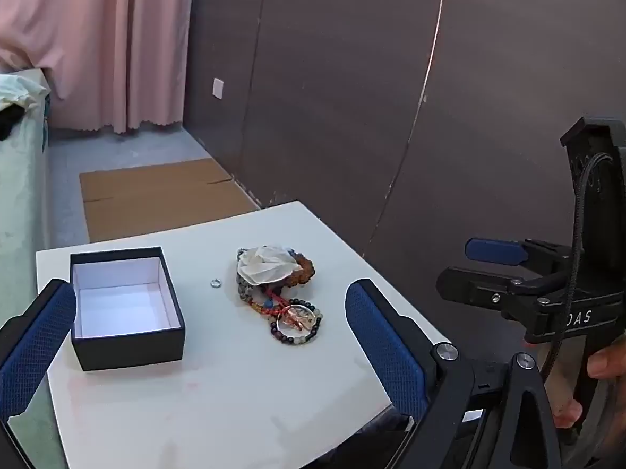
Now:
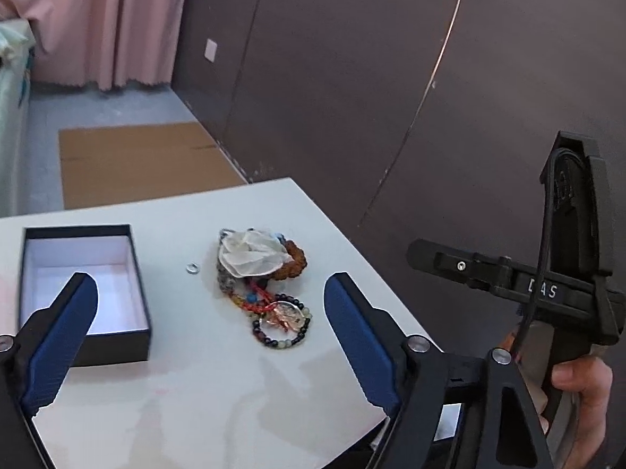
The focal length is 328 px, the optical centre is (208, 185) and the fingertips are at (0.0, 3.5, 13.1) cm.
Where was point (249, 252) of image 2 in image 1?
[263, 264]
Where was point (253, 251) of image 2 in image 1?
[266, 263]
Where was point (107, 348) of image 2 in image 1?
[146, 348]
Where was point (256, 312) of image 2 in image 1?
[273, 315]
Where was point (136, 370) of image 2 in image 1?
[170, 369]
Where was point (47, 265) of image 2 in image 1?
[90, 287]
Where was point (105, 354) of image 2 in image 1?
[144, 354]
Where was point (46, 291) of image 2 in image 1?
[91, 308]
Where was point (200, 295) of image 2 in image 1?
[224, 304]
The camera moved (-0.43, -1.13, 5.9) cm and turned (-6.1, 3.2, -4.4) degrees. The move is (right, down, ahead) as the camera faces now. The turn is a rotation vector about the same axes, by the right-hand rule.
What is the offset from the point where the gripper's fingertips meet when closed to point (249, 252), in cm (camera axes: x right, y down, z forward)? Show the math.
Match in image 1: (263, 264)
Lens distortion: small
Without the rotation = (263, 264) rotated by (6.1, -3.2, 4.4) degrees = (239, 231)
Shift in y = 231 - 252 = -21 px
Pixels from centre = 231 - 185 = 46 px
Depth = (focal length * move down - pixels from centre * move ahead) / shift = (328 * (-1.13) - 46 * 5.9) / (-21) = (-370.64 - 271.4) / (-21) = -642.04 / (-21) = 30.6 cm
Right of the camera ≈ 3.9 cm
Down from the camera ≈ 6.4 cm
From the fingertips = (right, down, depth) - fingertips = (3.9, 6.4, 30.6) - (0.0, 3.5, 13.1) = (3.9, 2.9, 17.5) cm
Would closing now pinch that exact spot? no
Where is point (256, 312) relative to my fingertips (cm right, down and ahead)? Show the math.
Match in image 1: (273, 315)
Lens distortion: too large to triangulate
Depth ≈ 30.6 cm
Right of the camera ≈ 4.8 cm
Down from the camera ≈ 12.6 cm
From the fingertips = (right, down, depth) - fingertips = (4.8, 12.6, 30.6) - (0.0, 3.5, 13.1) = (4.8, 9.1, 17.5) cm
Would closing now pinch that exact spot? no
